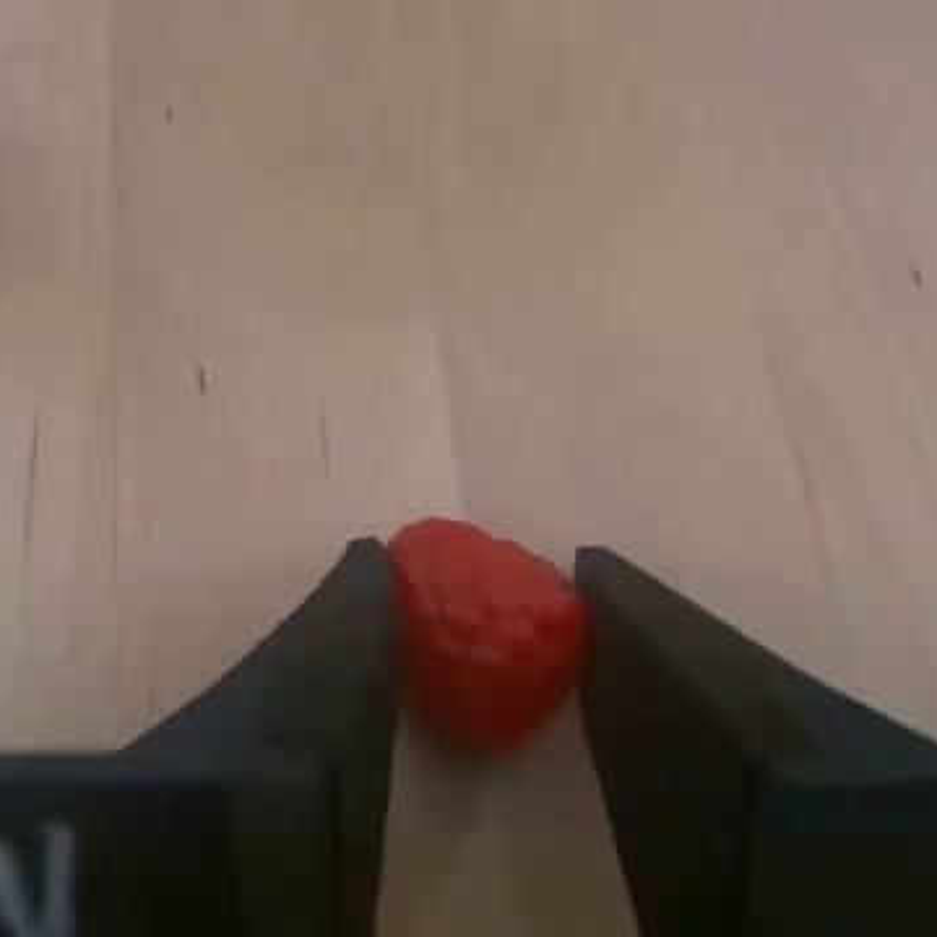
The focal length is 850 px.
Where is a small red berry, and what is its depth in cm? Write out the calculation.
Location: (488, 638)
Opposite edges: (481, 529), (505, 754)
Apparent size = sqrt((505 - 481)^2 + (754 - 529)^2) = 226 px
Actual size: about 2.6 cm
Distance from the camera = focal length * actual size / apparent size = 850 * 2.6 / 226 = 9.8 cm
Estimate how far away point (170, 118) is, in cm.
12.8
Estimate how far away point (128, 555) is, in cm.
10.8
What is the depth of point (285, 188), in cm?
12.5
